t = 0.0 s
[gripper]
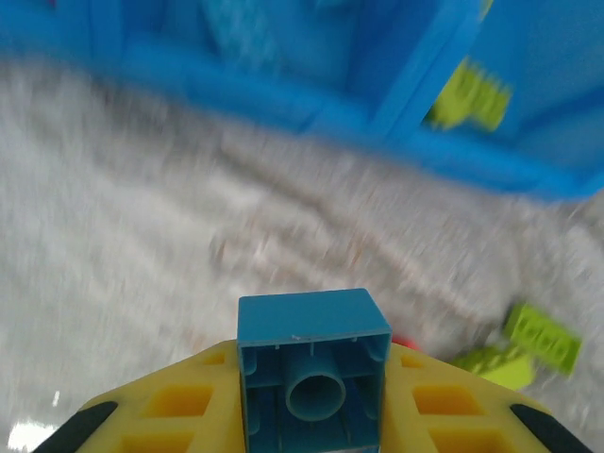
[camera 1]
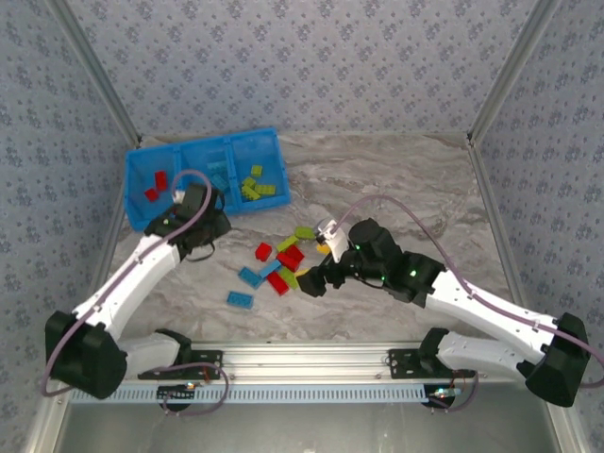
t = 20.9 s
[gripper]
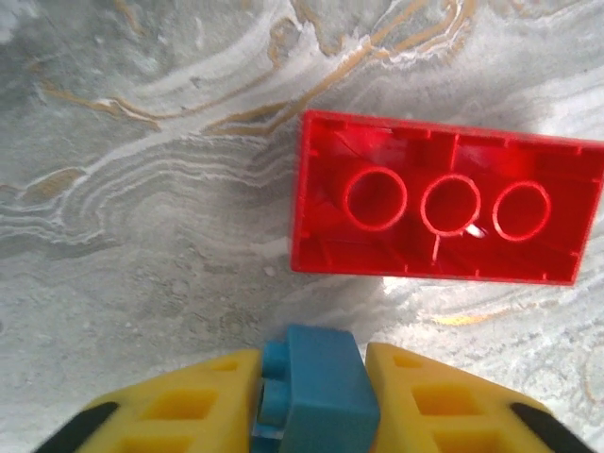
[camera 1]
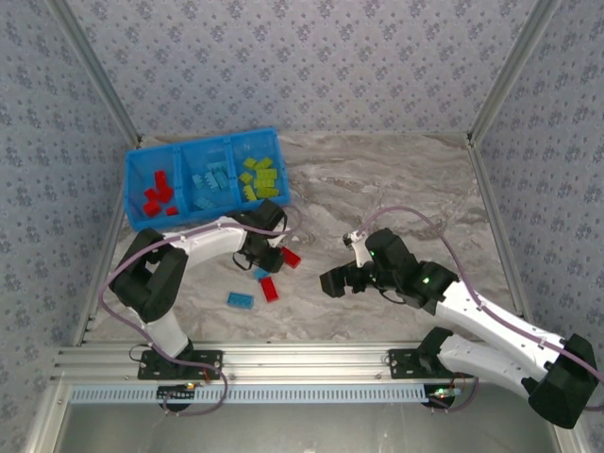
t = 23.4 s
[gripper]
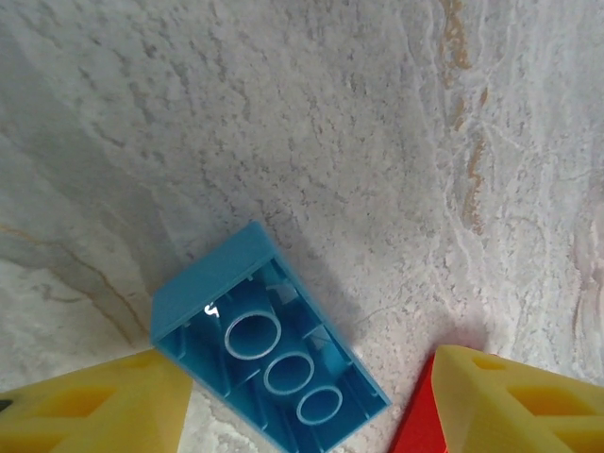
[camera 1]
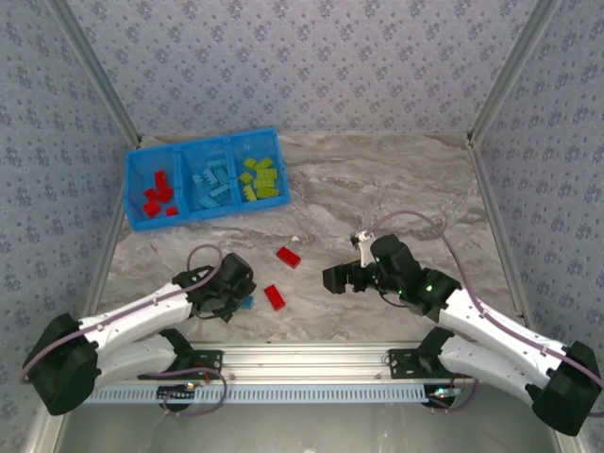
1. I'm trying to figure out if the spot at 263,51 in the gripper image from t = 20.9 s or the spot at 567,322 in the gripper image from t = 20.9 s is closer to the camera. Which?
The spot at 263,51 in the gripper image from t = 20.9 s
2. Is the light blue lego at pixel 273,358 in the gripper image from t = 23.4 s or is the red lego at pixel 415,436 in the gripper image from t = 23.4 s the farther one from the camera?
The red lego
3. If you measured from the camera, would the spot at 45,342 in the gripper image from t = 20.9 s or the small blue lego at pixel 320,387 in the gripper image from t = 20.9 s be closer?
The small blue lego at pixel 320,387 in the gripper image from t = 20.9 s
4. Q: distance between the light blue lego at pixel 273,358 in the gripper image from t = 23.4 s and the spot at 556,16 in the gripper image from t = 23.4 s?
Around 4.9 inches
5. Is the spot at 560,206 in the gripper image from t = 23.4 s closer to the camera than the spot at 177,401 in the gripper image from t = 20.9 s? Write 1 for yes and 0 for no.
0
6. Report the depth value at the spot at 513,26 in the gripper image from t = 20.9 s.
Around 3.5 inches
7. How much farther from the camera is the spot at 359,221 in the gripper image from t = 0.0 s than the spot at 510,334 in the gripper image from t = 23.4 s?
4.2 inches
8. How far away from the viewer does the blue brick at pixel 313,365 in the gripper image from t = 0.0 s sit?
Around 2.9 inches
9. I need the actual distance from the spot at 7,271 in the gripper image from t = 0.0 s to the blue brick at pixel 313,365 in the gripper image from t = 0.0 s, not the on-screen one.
Around 8.1 inches
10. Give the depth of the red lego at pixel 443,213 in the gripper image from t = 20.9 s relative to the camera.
Around 3.1 inches
